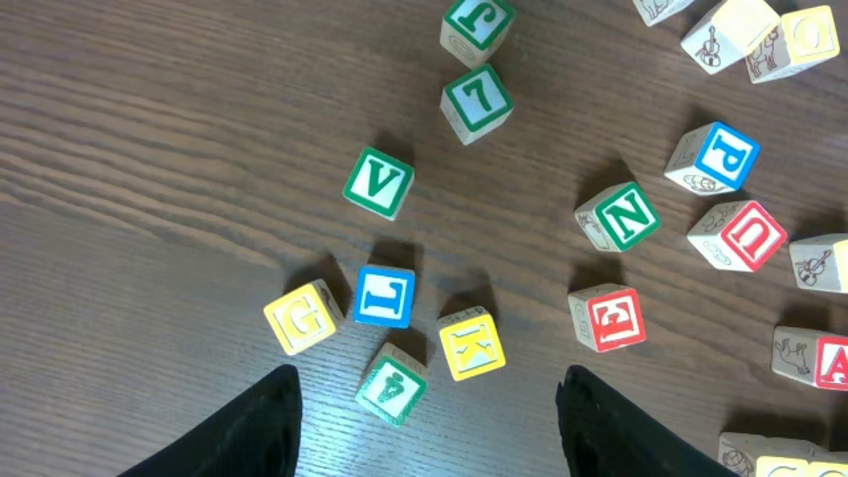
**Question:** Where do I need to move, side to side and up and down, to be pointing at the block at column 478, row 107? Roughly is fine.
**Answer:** right: 0.03 metres; up: 0.03 metres

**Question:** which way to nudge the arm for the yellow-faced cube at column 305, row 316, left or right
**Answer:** left

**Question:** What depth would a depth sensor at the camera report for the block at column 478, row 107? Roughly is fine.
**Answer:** about 0.24 metres

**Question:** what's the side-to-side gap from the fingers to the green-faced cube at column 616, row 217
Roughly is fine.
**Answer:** right: 0.11 metres

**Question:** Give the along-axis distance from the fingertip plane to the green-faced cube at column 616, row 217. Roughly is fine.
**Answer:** about 0.15 metres

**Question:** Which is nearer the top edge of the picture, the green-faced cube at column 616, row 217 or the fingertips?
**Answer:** the green-faced cube at column 616, row 217

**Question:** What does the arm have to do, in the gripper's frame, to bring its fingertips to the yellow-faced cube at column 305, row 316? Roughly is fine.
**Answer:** left: 0.06 metres; down: 0.07 metres; forward: 0.12 metres

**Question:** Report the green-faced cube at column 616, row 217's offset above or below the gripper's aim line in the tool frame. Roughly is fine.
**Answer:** down: 0.02 metres

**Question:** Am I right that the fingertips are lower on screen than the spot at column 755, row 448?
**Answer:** no

